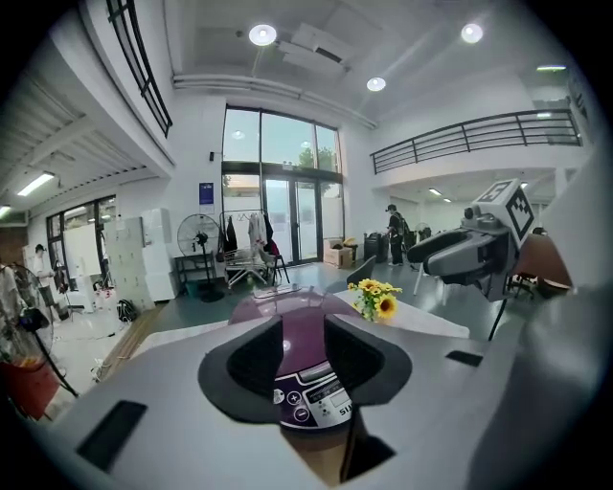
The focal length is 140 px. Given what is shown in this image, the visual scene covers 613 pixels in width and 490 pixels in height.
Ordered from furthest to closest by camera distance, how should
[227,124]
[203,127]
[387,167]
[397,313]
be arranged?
[387,167], [227,124], [203,127], [397,313]

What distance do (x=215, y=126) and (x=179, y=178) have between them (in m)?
1.485

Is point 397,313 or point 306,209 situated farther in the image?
point 306,209

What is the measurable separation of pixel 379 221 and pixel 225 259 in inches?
202.49

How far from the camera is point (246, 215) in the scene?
312.0 centimetres

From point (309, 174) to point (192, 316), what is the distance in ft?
13.752

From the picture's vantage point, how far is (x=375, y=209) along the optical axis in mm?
4884

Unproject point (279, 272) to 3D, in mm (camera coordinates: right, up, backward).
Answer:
(-540, -616, -3291)

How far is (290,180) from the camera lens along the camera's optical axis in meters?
3.691

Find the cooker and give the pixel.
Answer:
[299, 313]

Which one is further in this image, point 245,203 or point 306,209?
point 306,209

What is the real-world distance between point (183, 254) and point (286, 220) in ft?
8.239

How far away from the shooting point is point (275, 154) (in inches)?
134.55

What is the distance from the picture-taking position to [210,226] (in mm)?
2663

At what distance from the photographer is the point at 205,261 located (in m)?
2.149

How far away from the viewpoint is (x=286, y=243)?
383.4cm

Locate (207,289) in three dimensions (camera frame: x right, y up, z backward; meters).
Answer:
(-1.819, -0.840, -2.422)

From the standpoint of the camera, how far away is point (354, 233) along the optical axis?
14.906 feet
